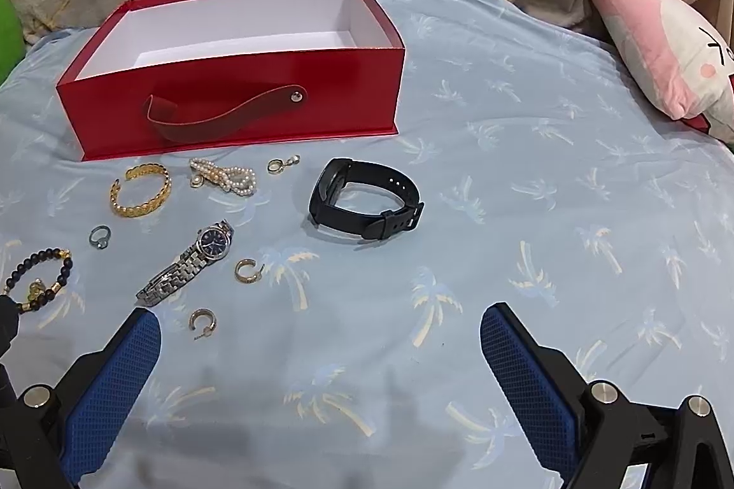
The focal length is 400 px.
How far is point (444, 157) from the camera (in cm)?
35.9
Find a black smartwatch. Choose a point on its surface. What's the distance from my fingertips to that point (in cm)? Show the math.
Where the fingertips would meet: at (326, 311), depth ≈ 12.9 cm
Black smartwatch: at (371, 226), depth ≈ 27.3 cm
Ahead = object depth - fingertip depth = 27.3 - 12.9 = 14.4 cm
Right of the fingertips ≈ 3.3 cm
Down from the fingertips ≈ -2.0 cm
Straight-line distance = √(ahead² + right² + down²) = √(14.4² + 3.3² + (-2.0)²) = 14.9 cm
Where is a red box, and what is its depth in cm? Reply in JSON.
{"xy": [258, 60], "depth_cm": 31.1}
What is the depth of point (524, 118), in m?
0.416
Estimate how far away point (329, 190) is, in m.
0.282
